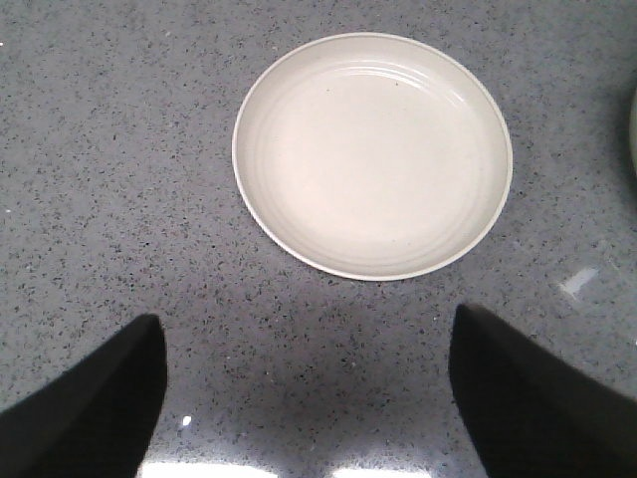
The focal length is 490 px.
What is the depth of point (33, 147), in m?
0.38
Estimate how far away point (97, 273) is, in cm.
34.0
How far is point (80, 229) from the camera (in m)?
0.35
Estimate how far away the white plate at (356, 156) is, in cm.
33.8
